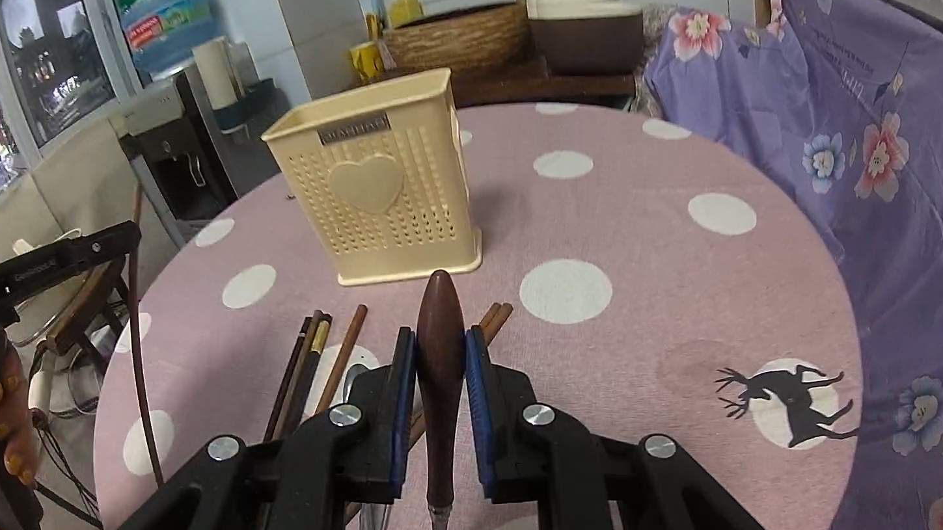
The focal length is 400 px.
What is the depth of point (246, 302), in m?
0.376
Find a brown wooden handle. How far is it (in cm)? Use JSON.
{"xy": [440, 323], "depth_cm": 11.7}
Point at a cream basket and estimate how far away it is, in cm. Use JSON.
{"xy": [372, 162], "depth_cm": 28.1}
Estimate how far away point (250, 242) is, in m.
0.479
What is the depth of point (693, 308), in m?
0.244
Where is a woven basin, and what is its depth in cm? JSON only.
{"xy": [488, 36], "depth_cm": 78.2}
